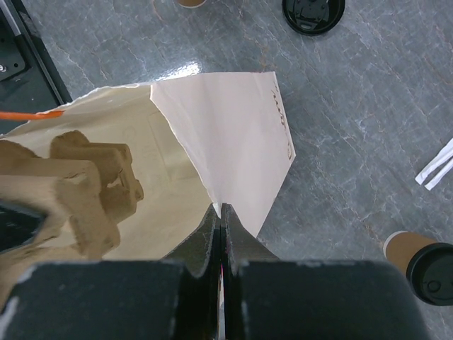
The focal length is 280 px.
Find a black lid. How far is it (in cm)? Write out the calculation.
Pixel: (308, 17)
Opposite edges: (285, 17), (340, 17)
Apparent span = 340 - 285 = 55 px
True span ~ 8.0 cm
Distance = focal length * true span / apparent span = 280 * 8.0 / 55 = 40.7 cm
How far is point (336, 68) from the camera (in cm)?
42.7
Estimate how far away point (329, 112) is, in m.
0.436
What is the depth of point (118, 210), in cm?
18.0
